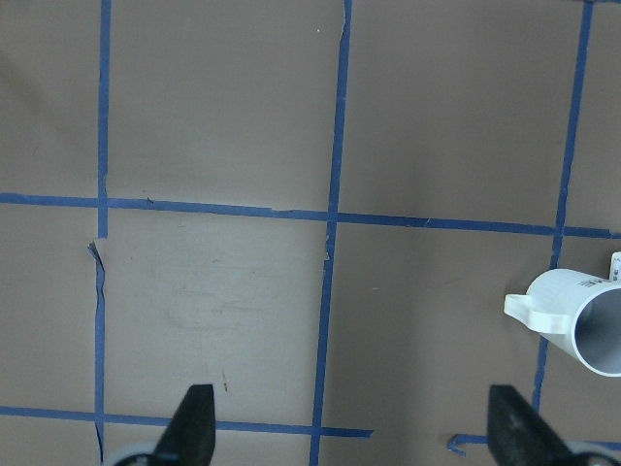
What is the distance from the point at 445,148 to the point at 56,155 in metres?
0.396

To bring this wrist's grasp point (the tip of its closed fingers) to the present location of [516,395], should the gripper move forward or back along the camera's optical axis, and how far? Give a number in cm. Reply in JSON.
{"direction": "back", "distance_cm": 2.5}

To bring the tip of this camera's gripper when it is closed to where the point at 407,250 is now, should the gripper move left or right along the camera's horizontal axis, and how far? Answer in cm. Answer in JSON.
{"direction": "right", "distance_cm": 8.6}

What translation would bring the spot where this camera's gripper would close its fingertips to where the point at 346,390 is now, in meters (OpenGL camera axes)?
(0.024, -0.111, -0.327)

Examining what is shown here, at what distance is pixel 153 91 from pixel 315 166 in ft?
0.585

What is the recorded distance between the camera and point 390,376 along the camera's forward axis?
0.486m

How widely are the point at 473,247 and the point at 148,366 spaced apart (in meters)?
0.368

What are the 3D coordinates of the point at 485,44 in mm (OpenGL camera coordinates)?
(172, 190, -448)

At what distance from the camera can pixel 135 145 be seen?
0.456m

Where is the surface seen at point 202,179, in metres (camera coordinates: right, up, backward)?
(-0.113, 0.057, -0.461)

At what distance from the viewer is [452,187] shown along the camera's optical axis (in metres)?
0.464

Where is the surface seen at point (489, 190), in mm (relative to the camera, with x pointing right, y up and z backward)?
(182, 45, -465)

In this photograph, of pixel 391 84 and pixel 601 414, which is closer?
pixel 391 84

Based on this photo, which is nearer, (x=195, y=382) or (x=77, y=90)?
(x=77, y=90)

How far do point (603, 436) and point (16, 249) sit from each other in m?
0.665

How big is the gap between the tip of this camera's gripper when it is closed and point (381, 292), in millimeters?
321

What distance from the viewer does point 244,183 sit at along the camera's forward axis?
0.462 metres

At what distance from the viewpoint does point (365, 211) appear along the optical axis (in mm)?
466

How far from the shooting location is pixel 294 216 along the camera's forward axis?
0.466 metres

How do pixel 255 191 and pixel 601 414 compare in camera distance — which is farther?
pixel 601 414

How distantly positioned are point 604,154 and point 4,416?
27.35 inches

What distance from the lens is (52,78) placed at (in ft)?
1.469

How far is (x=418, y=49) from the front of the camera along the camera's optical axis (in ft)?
1.469

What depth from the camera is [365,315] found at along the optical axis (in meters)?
0.478

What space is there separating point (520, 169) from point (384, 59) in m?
0.178
